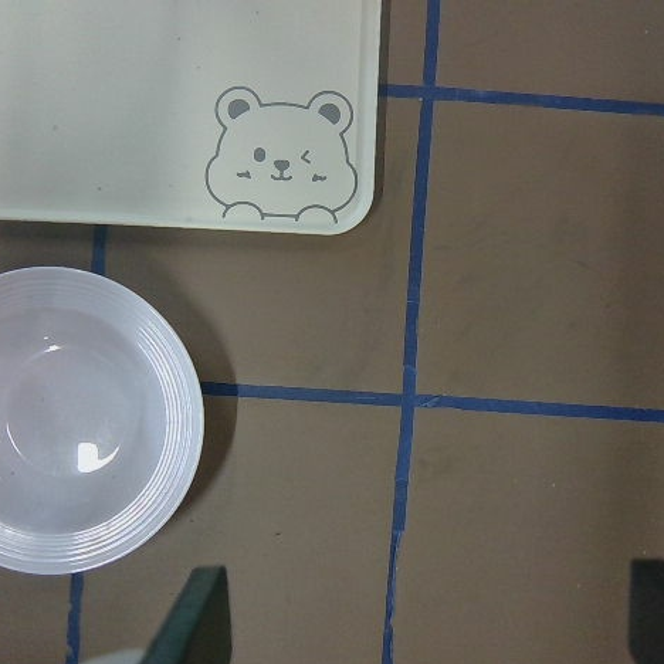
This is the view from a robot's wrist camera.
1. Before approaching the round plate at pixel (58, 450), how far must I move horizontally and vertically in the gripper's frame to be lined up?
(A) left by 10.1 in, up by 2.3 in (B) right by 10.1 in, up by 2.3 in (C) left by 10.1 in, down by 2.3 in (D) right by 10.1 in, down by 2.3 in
(C) left by 10.1 in, down by 2.3 in
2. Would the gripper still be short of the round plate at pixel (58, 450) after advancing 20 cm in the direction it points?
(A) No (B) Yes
(B) Yes
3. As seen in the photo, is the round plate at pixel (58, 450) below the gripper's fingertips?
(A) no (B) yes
(A) no
